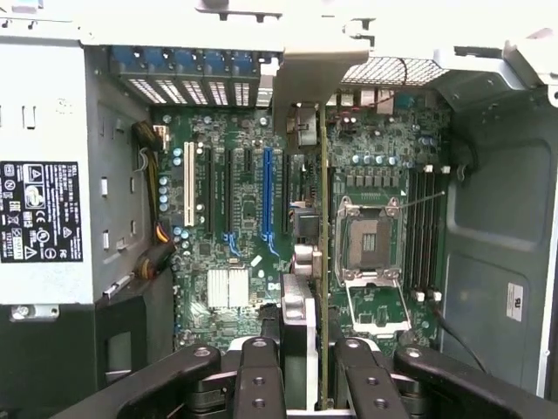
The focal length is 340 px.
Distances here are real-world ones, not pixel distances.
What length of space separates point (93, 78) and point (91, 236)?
10.4cm

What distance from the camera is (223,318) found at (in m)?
0.38

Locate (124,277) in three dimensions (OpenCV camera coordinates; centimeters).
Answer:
(-12.7, 5.2, 28.3)

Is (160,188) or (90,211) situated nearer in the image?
(90,211)

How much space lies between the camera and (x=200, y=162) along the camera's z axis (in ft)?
1.19

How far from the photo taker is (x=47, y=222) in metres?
0.22

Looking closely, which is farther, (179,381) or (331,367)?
(331,367)

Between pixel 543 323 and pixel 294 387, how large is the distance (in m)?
0.24

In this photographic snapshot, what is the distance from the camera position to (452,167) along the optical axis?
384mm

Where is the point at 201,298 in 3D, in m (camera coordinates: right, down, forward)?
(-0.083, 0.093, 0.375)

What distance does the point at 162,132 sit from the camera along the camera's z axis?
0.33 m

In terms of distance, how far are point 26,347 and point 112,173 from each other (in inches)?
5.13

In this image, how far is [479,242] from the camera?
0.34m

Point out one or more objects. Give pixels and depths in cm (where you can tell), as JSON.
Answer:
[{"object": "open CPU socket", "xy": [370, 239], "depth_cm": 38.7}, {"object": "gpu", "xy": [322, 261]}, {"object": "motherboard", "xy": [227, 253], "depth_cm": 37.4}]

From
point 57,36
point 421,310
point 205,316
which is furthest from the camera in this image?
point 421,310

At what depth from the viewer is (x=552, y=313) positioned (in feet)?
0.83

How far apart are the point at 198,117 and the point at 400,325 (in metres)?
0.30

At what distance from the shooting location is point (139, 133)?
29.1cm
